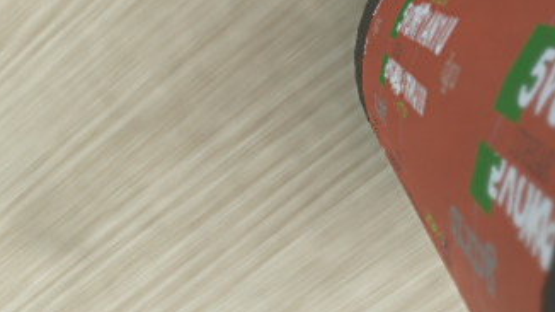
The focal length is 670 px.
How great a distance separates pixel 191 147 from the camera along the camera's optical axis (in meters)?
0.141

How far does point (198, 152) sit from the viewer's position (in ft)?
0.465

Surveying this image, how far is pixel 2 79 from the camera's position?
5.41 inches

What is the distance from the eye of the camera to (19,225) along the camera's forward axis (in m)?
0.146

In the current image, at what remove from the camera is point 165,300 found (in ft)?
0.496

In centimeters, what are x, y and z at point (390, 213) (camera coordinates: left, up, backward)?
(-2.4, -1.2, -14.5)

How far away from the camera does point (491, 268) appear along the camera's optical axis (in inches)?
1.85

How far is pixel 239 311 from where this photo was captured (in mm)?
152

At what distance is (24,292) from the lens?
15.1cm

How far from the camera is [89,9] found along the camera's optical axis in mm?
134
